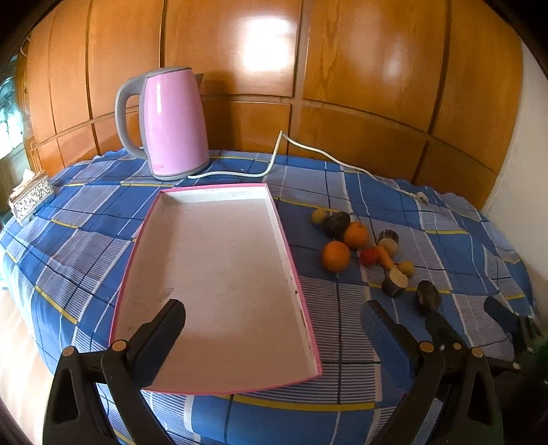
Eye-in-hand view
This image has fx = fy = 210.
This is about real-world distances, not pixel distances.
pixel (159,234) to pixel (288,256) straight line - 18.9 cm
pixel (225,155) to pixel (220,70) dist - 23.8 cm
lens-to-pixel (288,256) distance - 23.1 cm
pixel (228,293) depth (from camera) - 22.0 cm
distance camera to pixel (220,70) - 39.4 cm
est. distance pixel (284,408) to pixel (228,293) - 13.3 cm
